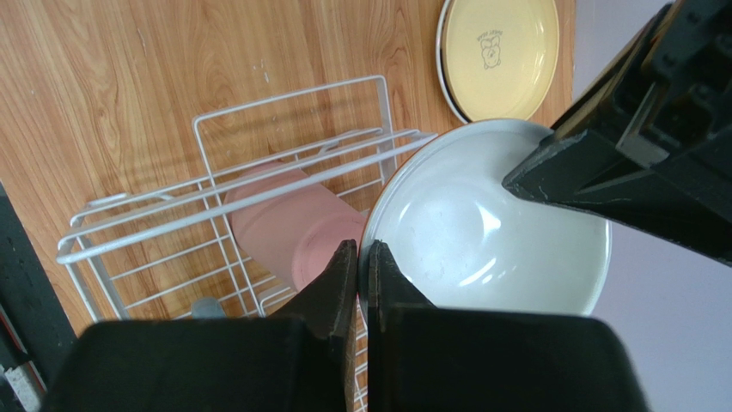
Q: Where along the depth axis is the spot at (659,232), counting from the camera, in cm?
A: 13.2 cm
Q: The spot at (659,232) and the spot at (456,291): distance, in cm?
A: 8.9 cm
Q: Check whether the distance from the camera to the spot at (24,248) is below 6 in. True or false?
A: false
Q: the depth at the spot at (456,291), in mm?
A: 189 mm
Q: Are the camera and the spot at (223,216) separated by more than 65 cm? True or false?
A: false
